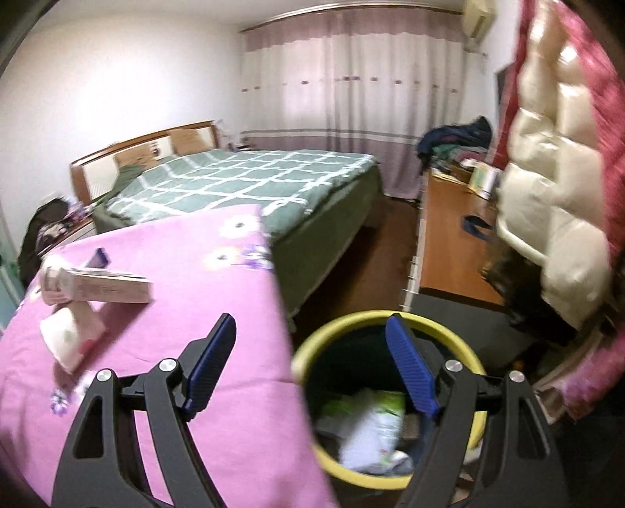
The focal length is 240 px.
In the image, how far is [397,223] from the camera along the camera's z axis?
2256 millimetres

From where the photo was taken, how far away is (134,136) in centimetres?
177.2

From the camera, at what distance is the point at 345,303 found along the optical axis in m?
1.367

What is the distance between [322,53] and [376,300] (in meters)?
2.912

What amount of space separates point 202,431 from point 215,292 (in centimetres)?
17.9

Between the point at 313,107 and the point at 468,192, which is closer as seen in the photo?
the point at 468,192

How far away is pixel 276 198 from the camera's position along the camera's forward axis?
1.041 m

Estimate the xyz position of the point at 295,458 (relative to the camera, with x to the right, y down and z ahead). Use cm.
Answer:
(-1.1, 15.1, 13.1)

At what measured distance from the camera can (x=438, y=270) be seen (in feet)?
1.963

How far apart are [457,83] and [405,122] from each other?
868mm

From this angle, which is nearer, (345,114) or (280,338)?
(280,338)

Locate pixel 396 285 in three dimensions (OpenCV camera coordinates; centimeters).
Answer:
(56.1, 19.6, 148.7)

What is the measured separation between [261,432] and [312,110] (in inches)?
126.20

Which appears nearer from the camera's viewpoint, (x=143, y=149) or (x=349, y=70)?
(x=143, y=149)

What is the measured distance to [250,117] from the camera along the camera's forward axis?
301.1cm

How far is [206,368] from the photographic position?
0.076m

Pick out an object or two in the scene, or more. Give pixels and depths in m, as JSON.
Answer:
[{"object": "bin", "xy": [351, 361], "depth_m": 0.324}, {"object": "long box", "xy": [105, 287], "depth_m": 0.205}]

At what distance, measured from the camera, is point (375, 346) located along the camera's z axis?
321mm
